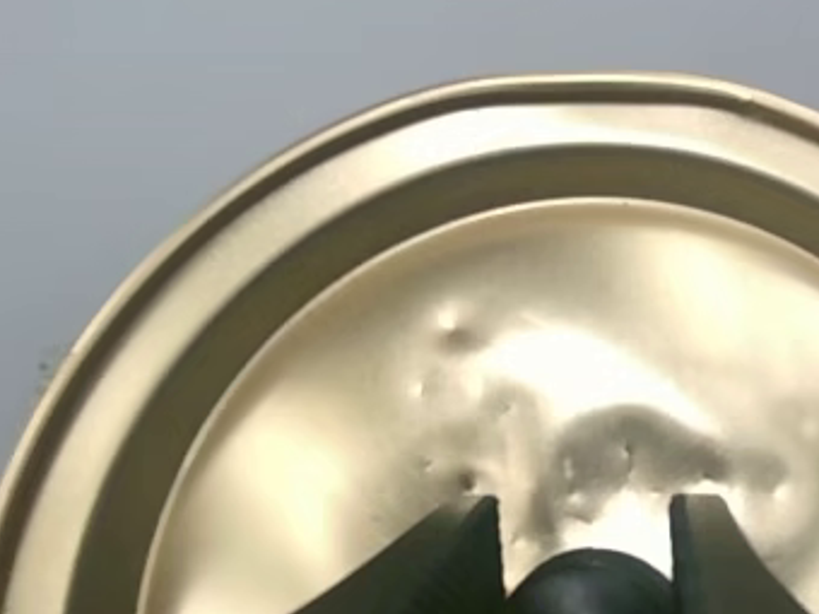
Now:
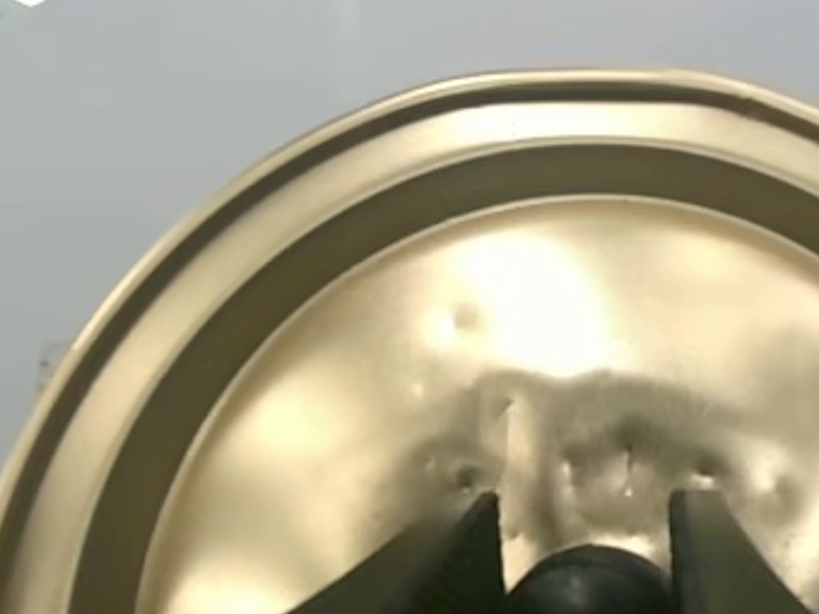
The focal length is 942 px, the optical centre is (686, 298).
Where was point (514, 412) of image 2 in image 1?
moved
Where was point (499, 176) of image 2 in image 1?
moved
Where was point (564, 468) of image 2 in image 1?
moved
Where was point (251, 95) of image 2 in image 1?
out of view
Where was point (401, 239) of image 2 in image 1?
moved
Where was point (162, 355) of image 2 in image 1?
moved
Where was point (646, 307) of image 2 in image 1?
moved
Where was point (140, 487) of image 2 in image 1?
moved
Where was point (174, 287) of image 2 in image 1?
moved
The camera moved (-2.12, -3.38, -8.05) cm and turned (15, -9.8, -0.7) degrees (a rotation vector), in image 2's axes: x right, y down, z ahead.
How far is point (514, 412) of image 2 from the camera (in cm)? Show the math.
In image 1: it moved, so can't triangulate
Depth by eye ~ 14.9 cm
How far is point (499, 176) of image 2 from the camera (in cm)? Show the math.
In image 1: it moved, so can't triangulate
Depth by eye ~ 15.5 cm
